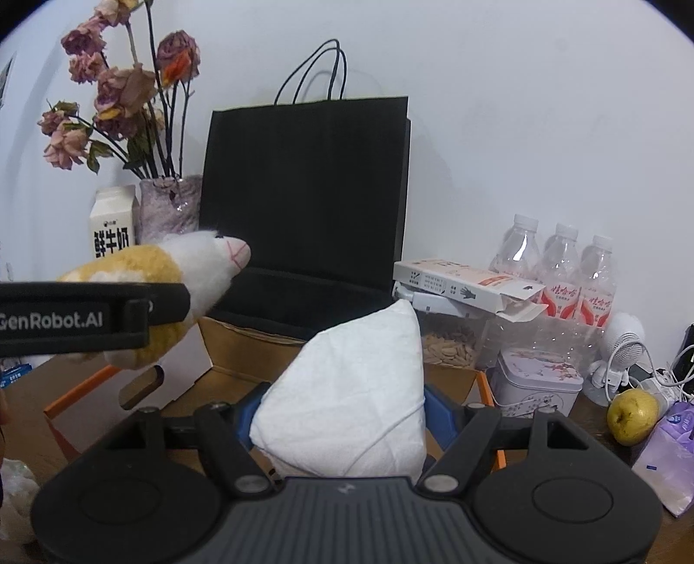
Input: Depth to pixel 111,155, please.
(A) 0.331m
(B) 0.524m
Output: A
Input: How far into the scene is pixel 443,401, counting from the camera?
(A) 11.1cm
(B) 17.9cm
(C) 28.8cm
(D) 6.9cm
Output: A
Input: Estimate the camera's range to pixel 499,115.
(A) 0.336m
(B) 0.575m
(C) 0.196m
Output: A
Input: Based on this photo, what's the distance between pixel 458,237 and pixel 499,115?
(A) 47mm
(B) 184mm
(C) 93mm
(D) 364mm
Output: B
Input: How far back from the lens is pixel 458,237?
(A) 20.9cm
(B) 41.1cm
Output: B
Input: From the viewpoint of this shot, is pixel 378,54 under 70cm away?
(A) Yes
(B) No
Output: A
